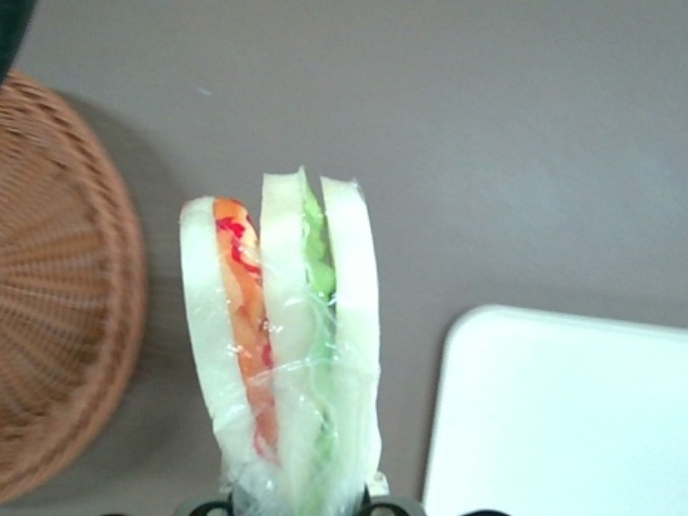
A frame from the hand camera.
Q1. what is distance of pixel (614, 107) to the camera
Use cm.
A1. Its depth is about 39.8 cm.

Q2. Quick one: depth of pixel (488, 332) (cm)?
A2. 39.6 cm, roughly.

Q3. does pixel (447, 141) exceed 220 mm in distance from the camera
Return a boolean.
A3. true

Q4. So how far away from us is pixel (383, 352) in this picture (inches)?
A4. Around 15.8 in.

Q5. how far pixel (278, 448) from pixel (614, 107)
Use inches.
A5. Best guess: 14.6 in.

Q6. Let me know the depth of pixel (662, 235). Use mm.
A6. Estimated at 398 mm.

